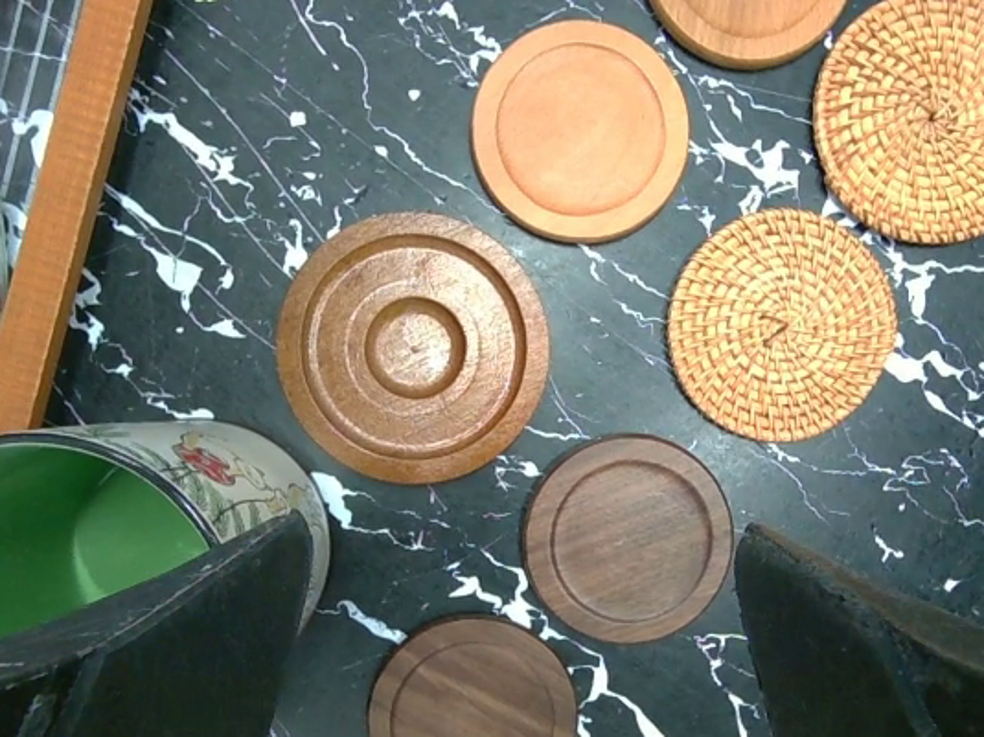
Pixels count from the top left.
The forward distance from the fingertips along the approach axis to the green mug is 2.6 inches.
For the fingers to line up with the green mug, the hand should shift 6.6 inches left.
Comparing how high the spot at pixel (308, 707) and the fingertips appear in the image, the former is lower.
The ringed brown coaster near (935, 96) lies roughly 11.3 inches from the fingertips.
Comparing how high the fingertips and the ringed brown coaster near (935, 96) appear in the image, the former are lower.
